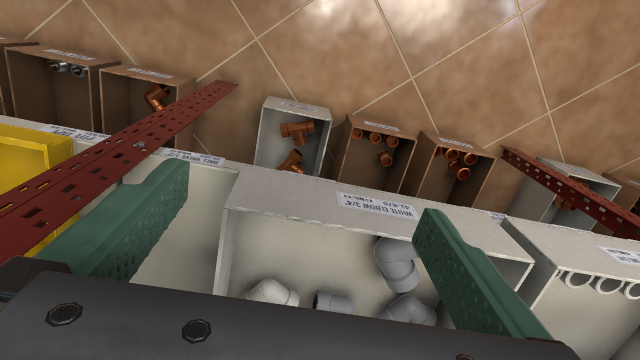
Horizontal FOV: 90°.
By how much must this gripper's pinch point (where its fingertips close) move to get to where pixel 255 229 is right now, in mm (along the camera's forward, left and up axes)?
(262, 78, -53)

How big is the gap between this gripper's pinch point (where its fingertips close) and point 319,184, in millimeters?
224

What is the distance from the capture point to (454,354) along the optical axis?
0.204 ft

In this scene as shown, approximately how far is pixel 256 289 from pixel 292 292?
0.164ft

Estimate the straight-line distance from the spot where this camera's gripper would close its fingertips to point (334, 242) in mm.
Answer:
286

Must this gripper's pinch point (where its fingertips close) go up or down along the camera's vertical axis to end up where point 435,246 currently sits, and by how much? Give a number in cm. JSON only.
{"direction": "down", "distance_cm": 1.8}

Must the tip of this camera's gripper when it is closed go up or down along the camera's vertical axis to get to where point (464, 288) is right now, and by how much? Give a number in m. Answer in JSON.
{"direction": "down", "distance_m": 0.028}

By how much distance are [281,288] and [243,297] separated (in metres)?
0.05

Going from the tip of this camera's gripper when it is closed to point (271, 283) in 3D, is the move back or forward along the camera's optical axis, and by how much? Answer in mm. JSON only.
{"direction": "forward", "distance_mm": 275}

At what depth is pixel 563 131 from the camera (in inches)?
37.07

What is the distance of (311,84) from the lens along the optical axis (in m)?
0.86

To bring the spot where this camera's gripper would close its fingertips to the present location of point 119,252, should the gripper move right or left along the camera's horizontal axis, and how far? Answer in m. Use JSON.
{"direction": "left", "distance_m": 0.050}

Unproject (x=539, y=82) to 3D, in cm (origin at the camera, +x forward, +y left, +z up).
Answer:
(87.9, -60.5, 26.9)

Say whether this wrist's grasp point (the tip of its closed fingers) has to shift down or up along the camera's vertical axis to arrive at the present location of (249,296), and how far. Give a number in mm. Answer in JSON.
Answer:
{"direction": "down", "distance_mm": 146}

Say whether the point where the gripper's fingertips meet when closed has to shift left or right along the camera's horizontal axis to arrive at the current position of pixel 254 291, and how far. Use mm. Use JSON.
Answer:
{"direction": "left", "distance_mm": 83}

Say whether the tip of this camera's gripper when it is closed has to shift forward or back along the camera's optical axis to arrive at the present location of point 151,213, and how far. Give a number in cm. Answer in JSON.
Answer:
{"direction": "back", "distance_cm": 4.6}

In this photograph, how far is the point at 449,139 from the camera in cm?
89.6

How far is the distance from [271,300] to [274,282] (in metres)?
0.02

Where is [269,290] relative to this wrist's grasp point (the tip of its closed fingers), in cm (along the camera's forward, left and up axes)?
(26.9, 6.1, -13.5)

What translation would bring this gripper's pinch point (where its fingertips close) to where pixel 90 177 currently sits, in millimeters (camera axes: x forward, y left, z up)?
(144, 208, 13)
